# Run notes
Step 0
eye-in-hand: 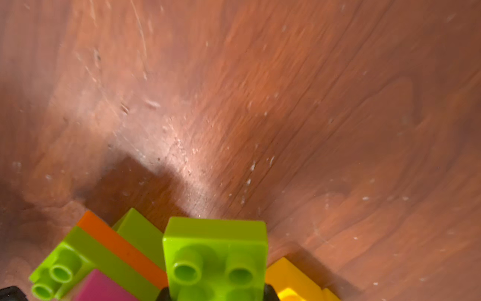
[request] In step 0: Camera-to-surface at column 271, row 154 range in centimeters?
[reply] That's 11.8 centimetres.
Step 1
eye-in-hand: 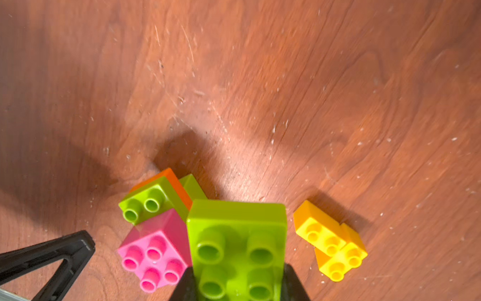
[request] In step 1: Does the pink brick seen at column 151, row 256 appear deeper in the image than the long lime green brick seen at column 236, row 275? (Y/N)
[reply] Y
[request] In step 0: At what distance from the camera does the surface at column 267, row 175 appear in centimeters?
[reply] Depth: 12.2 centimetres.
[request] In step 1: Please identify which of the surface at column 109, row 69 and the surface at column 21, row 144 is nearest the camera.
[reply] It's the surface at column 109, row 69.
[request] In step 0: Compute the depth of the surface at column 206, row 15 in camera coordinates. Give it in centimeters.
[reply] That's 9.7 centimetres.
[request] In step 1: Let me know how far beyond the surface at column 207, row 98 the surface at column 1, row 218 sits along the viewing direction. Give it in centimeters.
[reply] By about 6.1 centimetres.
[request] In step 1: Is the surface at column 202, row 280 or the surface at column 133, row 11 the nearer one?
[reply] That's the surface at column 202, row 280.
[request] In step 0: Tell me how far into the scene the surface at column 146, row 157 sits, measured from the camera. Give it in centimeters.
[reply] Roughly 12.0 centimetres.
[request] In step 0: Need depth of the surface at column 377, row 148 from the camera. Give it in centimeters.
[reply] It's roughly 11.6 centimetres from the lens.
